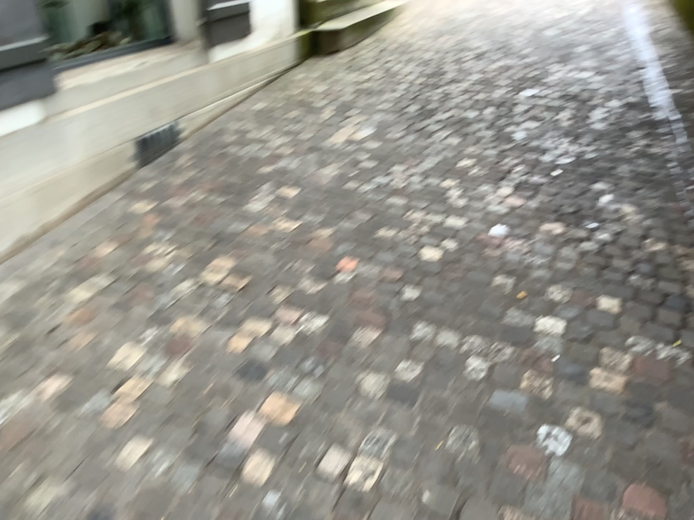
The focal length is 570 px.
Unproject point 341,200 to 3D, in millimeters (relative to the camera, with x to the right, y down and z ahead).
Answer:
(2, -295, 2824)

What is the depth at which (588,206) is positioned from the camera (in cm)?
280

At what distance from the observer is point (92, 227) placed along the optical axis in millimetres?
2666

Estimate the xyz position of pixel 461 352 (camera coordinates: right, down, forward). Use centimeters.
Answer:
(40, 31, 193)

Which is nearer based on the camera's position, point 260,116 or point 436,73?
point 260,116

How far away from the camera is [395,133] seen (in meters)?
3.56

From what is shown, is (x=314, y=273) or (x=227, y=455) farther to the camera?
(x=314, y=273)

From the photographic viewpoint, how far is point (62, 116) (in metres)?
2.65

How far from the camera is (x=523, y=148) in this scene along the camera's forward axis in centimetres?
336

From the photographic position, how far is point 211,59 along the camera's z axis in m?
3.62

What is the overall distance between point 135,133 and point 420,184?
1.55 meters

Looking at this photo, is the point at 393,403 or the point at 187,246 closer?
the point at 393,403

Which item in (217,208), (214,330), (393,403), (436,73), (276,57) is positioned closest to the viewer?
(393,403)

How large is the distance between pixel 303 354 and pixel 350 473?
0.49 meters

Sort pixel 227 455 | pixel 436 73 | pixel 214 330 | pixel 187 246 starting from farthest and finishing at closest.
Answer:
pixel 436 73
pixel 187 246
pixel 214 330
pixel 227 455

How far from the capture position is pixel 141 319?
2090 mm

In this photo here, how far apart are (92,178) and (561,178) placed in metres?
2.41

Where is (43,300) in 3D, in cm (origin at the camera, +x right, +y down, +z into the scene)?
(-115, 16, 221)

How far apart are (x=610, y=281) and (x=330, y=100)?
2.53 meters

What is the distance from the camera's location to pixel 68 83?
2.70 meters

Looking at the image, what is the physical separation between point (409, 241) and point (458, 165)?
85 centimetres

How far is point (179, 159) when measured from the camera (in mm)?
3289

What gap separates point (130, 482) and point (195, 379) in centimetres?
39
